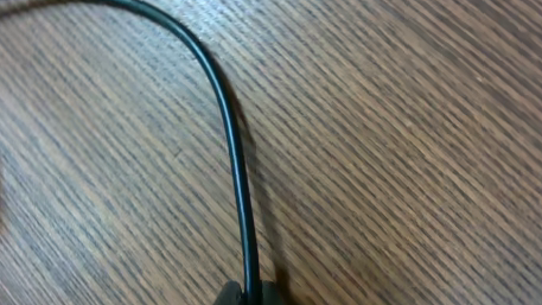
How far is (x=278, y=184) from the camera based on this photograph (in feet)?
0.321

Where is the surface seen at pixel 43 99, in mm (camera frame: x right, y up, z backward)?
(-69, 16, -113)

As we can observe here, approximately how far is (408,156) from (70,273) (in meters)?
0.100

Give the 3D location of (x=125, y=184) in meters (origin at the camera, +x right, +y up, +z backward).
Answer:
(-0.041, -0.009, -0.107)

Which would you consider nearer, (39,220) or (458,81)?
(458,81)

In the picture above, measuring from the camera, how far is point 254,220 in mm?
99

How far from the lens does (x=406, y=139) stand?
91 millimetres

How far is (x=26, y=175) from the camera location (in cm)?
11.4

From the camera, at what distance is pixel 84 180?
110 mm

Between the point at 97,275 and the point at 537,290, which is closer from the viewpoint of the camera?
the point at 537,290

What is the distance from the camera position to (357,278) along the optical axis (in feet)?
0.306

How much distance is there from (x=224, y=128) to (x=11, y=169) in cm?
7.2

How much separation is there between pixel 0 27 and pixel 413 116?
0.125 metres

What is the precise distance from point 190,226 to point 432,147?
64 millimetres

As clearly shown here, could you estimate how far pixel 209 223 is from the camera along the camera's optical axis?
4.00 inches

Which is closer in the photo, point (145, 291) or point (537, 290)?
point (537, 290)

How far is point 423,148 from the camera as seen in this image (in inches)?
3.56

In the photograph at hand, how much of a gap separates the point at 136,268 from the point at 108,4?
0.250ft

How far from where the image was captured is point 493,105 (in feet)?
0.287

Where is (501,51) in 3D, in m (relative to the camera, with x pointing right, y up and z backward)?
(0.051, 0.022, -0.087)

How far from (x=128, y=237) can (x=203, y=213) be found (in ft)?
0.079
